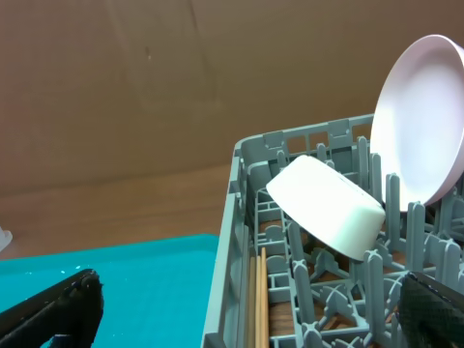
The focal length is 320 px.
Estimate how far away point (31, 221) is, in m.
0.597
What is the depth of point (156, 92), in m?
0.605
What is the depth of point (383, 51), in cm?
53.6
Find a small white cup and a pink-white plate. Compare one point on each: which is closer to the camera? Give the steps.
Small white cup: pixel (333, 208), depth ≈ 25.7 cm
Pink-white plate: pixel (427, 119), depth ≈ 34.5 cm
Depths: 25.7 < 34.5
Closer: small white cup
